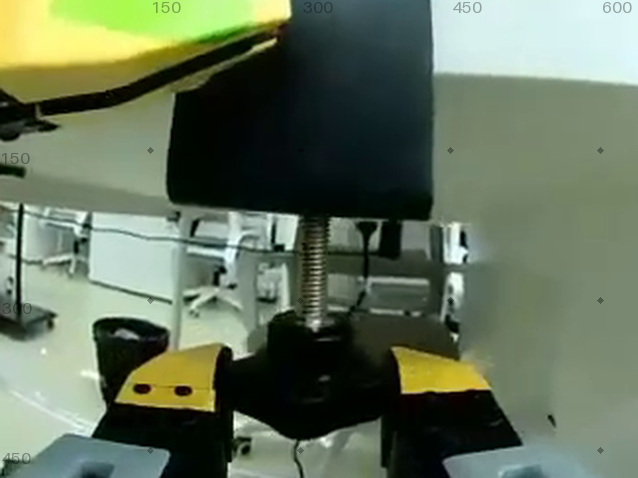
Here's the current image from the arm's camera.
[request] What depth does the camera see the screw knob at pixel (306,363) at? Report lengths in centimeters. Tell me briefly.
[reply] Close to 9.5 cm.
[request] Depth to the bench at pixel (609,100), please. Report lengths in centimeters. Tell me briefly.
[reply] About 7.2 cm from the camera.
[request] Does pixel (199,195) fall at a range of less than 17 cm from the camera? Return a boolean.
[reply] True
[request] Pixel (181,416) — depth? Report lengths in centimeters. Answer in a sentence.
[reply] The camera is 7.8 cm from pixel (181,416).
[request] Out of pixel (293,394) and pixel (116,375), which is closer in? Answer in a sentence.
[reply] Pixel (293,394) sits closer.
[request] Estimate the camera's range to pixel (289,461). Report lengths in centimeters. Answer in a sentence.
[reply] That's 96.7 cm.
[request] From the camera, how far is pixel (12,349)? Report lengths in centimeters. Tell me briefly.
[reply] Close to 116.3 cm.
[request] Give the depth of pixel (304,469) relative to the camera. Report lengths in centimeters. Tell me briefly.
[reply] About 91.8 cm from the camera.
